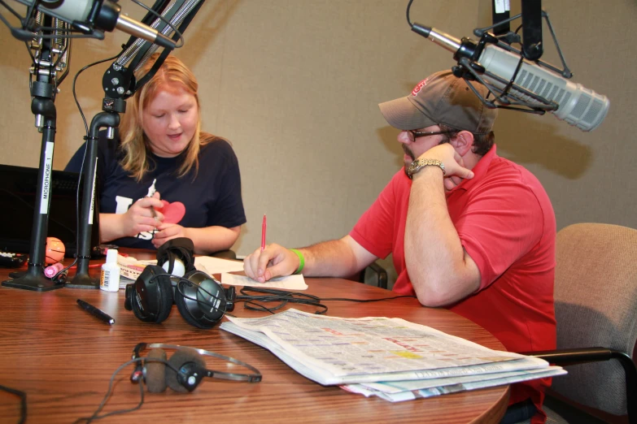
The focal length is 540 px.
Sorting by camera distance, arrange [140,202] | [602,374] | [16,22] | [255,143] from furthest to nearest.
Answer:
[255,143], [16,22], [140,202], [602,374]

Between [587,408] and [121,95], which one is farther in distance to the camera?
[587,408]

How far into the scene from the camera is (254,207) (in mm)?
3111

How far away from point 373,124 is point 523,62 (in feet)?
7.94

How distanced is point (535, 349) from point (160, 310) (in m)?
1.01

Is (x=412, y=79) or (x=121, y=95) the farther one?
(x=412, y=79)

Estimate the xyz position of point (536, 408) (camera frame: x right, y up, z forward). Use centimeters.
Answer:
(49, -44, 122)

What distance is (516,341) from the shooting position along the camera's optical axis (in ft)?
4.69

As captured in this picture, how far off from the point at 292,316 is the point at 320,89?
2.42 meters

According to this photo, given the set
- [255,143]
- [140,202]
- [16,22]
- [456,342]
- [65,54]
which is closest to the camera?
[456,342]

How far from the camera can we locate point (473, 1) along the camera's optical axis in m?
3.52

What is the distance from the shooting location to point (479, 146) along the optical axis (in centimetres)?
166

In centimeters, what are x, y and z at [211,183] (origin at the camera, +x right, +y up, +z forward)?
(-46, 12, 231)

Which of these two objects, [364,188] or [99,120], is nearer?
[99,120]

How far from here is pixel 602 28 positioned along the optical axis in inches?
100

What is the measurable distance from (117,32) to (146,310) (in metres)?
2.26

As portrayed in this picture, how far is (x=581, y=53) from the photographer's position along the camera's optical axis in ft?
8.60

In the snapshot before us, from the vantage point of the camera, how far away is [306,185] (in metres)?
3.21

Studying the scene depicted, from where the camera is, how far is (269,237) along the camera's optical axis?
3180mm

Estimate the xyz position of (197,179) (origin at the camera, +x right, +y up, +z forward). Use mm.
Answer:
(-510, 135, 2273)

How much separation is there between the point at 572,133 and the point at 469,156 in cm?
130

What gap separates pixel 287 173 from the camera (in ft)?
10.4

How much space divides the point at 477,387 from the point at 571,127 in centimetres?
231
